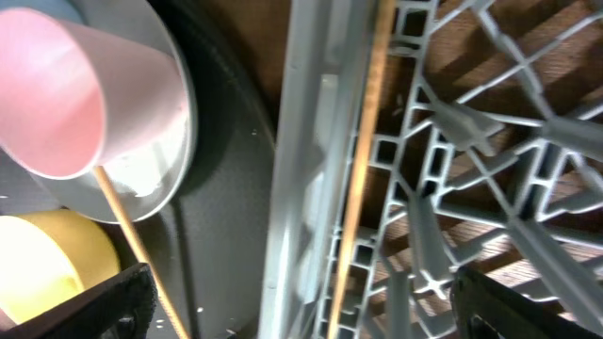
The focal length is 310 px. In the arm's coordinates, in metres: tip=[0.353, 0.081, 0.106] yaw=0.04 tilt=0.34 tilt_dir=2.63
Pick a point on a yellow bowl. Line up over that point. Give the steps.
Yellow bowl: pixel (53, 230)
Where the gripper would land: (333, 211)
Gap right in the picture ≈ -0.227 m
Gap up in the picture ≈ -0.051 m
Picture right, in the arm's axes = (cos(yaw), sin(yaw)) = (cos(0.04), sin(0.04)) = (0.999, 0.040)
Picture up, in the arm's axes = (-sin(yaw), cos(yaw)) = (-0.040, 0.999)
Move = gap right * picture right + gap up * picture up = -0.227 * (0.999, 0.040) + (-0.051) * (-0.040, 0.999) = (-0.225, -0.060) m
Goal = tip + move = (0.353, 0.081) + (-0.225, -0.060) = (0.128, 0.021) m
Distance to move = sqrt((-0.225)^2 + (-0.060)^2) = 0.233 m
Already lined up (within 0.02 m)? 0.233 >= 0.02, so no
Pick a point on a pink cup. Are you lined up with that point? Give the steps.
Pink cup: pixel (61, 125)
Where the gripper would land: (333, 211)
Gap right in the picture ≈ -0.156 m
Gap up in the picture ≈ 0.037 m
Picture right, in the arm's axes = (cos(yaw), sin(yaw)) = (cos(0.04), sin(0.04)) = (0.999, 0.040)
Picture up, in the arm's axes = (-sin(yaw), cos(yaw)) = (-0.040, 0.999)
Move = gap right * picture right + gap up * picture up = -0.156 * (0.999, 0.040) + 0.037 * (-0.040, 0.999) = (-0.157, 0.031) m
Goal = tip + move = (0.353, 0.081) + (-0.157, 0.031) = (0.196, 0.112) m
Distance to move = sqrt((-0.157)^2 + 0.031^2) = 0.160 m
Lined up (within 0.02 m)? 0.160 >= 0.02, so no
